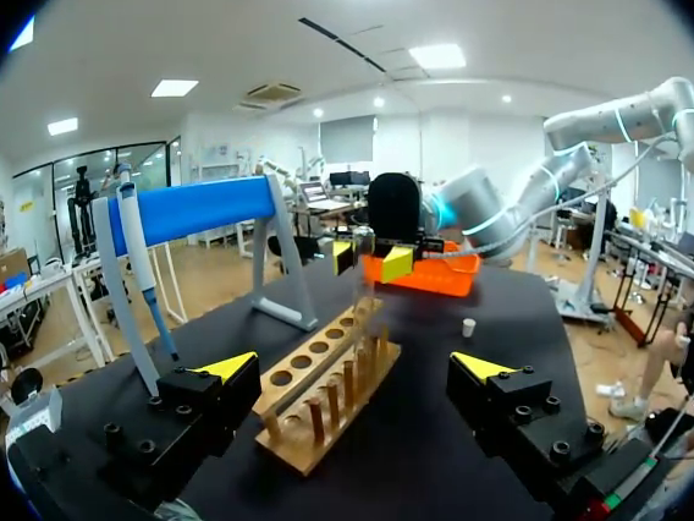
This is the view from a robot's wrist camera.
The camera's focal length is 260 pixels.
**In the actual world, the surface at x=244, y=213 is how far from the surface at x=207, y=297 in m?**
2.32 metres

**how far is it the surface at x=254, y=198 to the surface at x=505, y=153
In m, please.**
5.23 metres

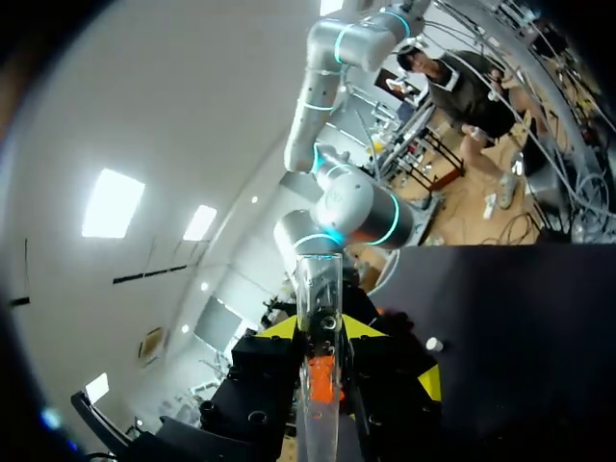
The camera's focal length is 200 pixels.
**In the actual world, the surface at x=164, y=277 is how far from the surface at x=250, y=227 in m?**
2.90 metres

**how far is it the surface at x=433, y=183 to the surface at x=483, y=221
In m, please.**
1.22 metres

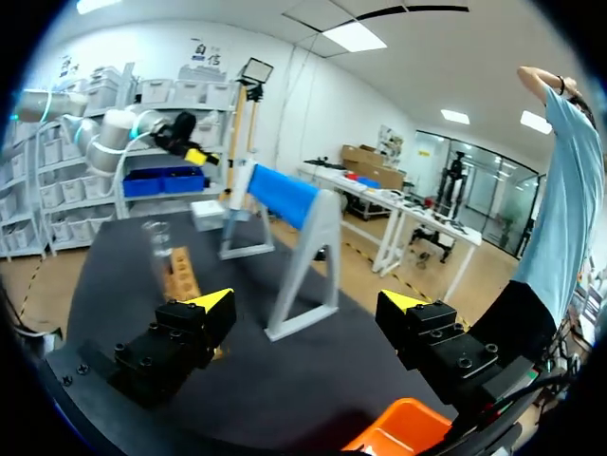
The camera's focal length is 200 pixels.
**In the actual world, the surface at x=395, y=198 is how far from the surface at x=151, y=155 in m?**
2.66 metres

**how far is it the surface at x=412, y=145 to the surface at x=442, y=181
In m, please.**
3.12 metres

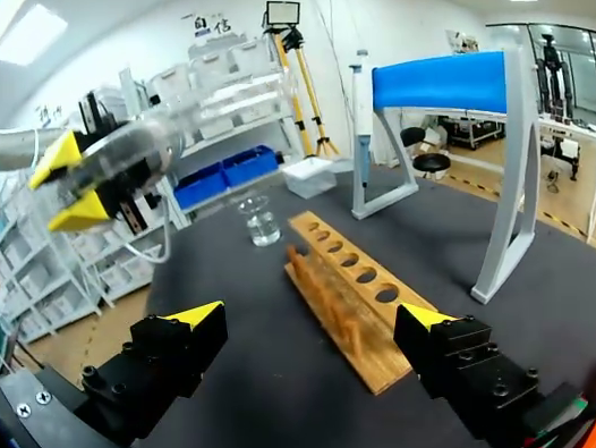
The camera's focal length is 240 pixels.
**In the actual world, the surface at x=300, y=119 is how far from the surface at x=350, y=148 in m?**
1.07 metres

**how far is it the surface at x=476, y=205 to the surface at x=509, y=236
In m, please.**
0.23 metres

